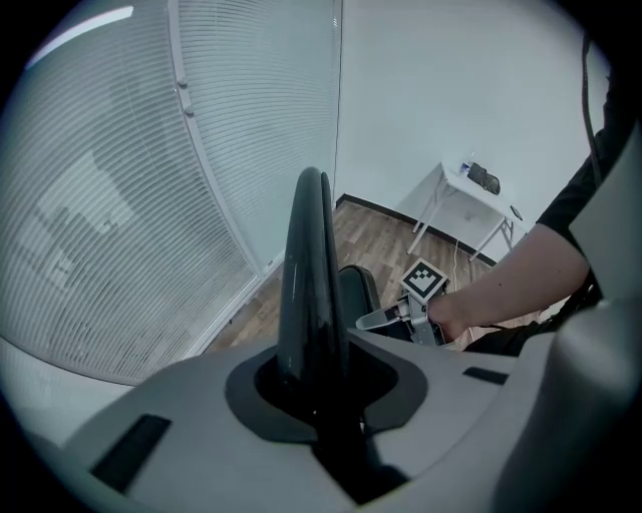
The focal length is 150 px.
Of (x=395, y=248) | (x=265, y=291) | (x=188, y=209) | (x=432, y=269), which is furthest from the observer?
(x=395, y=248)

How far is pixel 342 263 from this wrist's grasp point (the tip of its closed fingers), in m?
1.186

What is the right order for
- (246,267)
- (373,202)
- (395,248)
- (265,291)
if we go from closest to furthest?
(246,267), (265,291), (395,248), (373,202)

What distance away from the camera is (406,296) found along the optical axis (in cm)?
24.8

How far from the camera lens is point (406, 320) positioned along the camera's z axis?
9.56 inches

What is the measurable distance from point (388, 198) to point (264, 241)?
1.380 m

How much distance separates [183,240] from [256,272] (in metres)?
0.555

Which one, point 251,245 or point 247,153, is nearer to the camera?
point 247,153

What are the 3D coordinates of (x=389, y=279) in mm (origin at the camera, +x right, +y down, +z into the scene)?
(562, 187, 1193)

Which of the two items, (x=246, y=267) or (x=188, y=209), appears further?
(x=246, y=267)

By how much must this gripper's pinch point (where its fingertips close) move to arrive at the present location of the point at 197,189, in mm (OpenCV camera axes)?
(-528, -332, 383)

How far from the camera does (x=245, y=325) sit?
0.944 m

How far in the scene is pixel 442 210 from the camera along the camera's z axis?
131.0cm

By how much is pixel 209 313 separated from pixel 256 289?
382 mm

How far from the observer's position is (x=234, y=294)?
960 millimetres

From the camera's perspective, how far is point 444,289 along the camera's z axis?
0.225 meters

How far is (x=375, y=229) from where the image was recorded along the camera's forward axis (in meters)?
1.553

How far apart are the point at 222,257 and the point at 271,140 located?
69.0cm

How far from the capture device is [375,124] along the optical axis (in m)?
1.075

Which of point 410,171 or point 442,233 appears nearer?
point 410,171

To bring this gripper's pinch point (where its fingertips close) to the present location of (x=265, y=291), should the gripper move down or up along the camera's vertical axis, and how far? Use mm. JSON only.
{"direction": "down", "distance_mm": 213}

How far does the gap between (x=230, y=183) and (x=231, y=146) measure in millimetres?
168

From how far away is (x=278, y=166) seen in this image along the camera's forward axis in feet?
2.615

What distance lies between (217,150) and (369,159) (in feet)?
4.538

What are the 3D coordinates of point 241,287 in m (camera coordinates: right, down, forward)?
(-0.581, 0.219, 1.001)

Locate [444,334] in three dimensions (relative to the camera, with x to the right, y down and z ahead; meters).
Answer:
(0.208, 0.132, 0.199)

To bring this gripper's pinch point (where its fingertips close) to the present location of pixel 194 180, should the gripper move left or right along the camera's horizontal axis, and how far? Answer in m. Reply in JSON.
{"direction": "left", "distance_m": 0.523}
